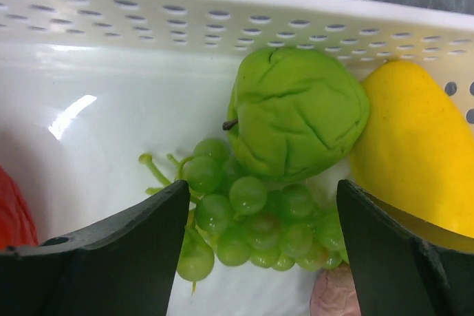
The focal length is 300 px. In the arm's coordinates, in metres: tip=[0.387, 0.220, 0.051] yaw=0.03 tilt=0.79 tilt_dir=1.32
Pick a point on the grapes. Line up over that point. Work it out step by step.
Grapes: at (276, 235)
Going straight down, the gripper lands at: (262, 185)
Offset right in the picture: about 0.003 m
Offset up in the picture: about -0.021 m
Picture right, in the arm's axes = (cos(yaw), sin(yaw)) = (cos(0.03), sin(0.03)) = (1.000, 0.030)
Picture up, in the arm's axes = (-sin(yaw), cos(yaw)) = (-0.030, 1.000)
Move = offset right * picture right + offset up * picture up = 0.003 * (1.000, 0.030) + (-0.021) * (-0.030, 1.000) = (0.004, -0.021) m
Goal = tip + move = (0.387, 0.220) + (0.004, -0.021) = (0.391, 0.199) m
Distance to move = sqrt(0.004^2 + (-0.021)^2) = 0.021 m
Lined up to begin with (within 0.02 m)? 0.021 >= 0.02, so no
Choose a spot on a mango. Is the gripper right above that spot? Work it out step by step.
Mango: at (423, 158)
Going straight down, the gripper lands at: (262, 185)
Offset right in the picture: about 0.070 m
Offset up in the picture: about 0.015 m
Picture right, in the arm's axes = (cos(yaw), sin(yaw)) = (cos(0.03), sin(0.03)) = (1.000, 0.030)
Picture up, in the arm's axes = (-sin(yaw), cos(yaw)) = (-0.030, 1.000)
Move = offset right * picture right + offset up * picture up = 0.070 * (1.000, 0.030) + 0.015 * (-0.030, 1.000) = (0.070, 0.017) m
Goal = tip + move = (0.387, 0.220) + (0.070, 0.017) = (0.457, 0.237) m
Distance to move = sqrt(0.070^2 + 0.017^2) = 0.072 m
Lined up (within 0.02 m)? 0.072 >= 0.02, so no
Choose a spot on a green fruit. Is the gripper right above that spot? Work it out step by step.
Green fruit: at (296, 109)
Going straight down, the gripper lands at: (262, 185)
Offset right in the picture: about 0.008 m
Offset up in the picture: about 0.037 m
Picture right, in the arm's axes = (cos(yaw), sin(yaw)) = (cos(0.03), sin(0.03)) = (1.000, 0.030)
Picture up, in the arm's axes = (-sin(yaw), cos(yaw)) = (-0.030, 1.000)
Move = offset right * picture right + offset up * picture up = 0.008 * (1.000, 0.030) + 0.037 * (-0.030, 1.000) = (0.007, 0.037) m
Goal = tip + move = (0.387, 0.220) + (0.007, 0.037) = (0.394, 0.257) m
Distance to move = sqrt(0.007^2 + 0.037^2) = 0.038 m
Lined up (within 0.02 m)? 0.038 >= 0.02, so no
